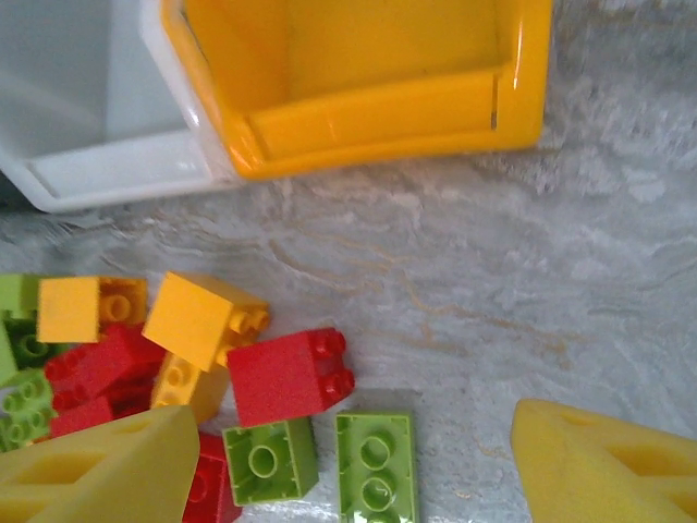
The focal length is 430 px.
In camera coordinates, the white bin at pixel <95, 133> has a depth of 240 millimetres.
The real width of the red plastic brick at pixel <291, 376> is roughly 31 millimetres.
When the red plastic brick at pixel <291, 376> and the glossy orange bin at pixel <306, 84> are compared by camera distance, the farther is the glossy orange bin.
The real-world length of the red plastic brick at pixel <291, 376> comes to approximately 46 millimetres.
